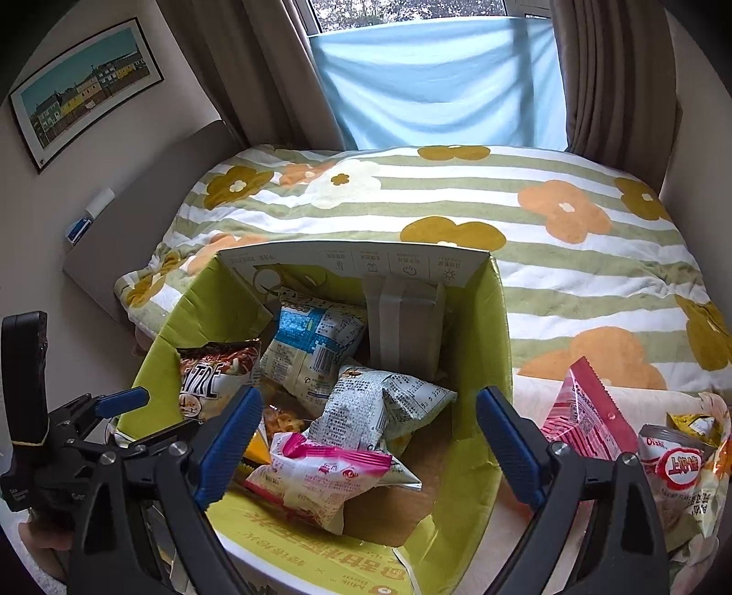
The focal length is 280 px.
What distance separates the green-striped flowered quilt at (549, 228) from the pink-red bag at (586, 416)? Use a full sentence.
The Euclidean distance from the green-striped flowered quilt at (549, 228) to the pink-red bag at (586, 416) measures 598 mm.
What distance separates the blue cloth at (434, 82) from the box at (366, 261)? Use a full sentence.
The Euclidean distance from the blue cloth at (434, 82) to the box at (366, 261) measures 1201 mm.
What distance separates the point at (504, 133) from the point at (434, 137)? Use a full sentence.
The Euclidean distance from the point at (504, 133) to the point at (434, 137) measures 342 mm.
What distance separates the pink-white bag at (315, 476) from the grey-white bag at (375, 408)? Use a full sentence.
The Euclidean distance from the pink-white bag at (315, 476) to the grey-white bag at (375, 408) measures 67 mm.
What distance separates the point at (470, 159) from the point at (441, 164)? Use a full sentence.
The Euclidean distance from the point at (470, 159) to the point at (441, 164) measures 110 mm.
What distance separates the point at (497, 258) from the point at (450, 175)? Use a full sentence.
The Euclidean distance from the point at (497, 258) to the point at (450, 175) measures 381 mm.
